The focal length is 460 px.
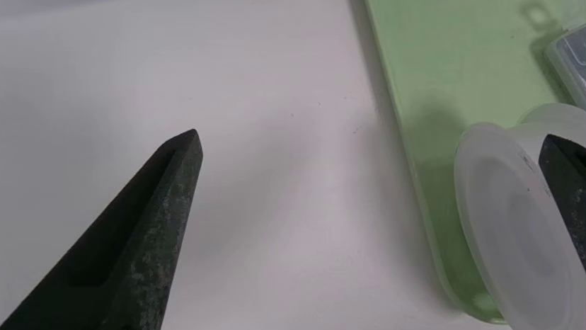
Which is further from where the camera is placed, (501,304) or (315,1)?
(315,1)

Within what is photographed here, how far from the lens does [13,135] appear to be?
0.839ft

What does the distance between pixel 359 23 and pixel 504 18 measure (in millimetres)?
86

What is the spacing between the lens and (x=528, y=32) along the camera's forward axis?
25.4cm

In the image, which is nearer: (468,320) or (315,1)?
(468,320)

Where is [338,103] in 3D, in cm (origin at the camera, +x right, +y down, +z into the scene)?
(2.6, -3.4, 25.3)

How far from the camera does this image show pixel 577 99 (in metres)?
0.239

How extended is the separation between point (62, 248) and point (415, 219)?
0.186 m

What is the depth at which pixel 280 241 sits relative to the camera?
244 millimetres

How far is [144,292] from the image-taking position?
0.284 feet

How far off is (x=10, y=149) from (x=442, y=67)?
23.9 cm

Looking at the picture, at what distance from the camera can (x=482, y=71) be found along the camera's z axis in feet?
0.827

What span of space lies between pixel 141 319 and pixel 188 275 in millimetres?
163

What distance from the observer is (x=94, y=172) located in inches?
9.92

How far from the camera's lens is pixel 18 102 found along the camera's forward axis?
258mm

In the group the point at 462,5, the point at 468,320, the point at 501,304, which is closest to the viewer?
the point at 501,304

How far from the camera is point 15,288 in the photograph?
0.805 feet

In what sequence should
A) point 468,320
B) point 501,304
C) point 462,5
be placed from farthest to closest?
point 462,5, point 468,320, point 501,304

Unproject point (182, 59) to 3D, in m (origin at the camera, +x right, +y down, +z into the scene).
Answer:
(-0.060, -0.059, 0.259)

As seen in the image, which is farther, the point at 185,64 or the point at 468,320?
the point at 185,64

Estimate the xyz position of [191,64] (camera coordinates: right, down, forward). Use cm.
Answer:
(-5.5, -5.6, 25.8)

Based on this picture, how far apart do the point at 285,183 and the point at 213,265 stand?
0.188 feet

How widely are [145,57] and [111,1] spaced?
39 mm
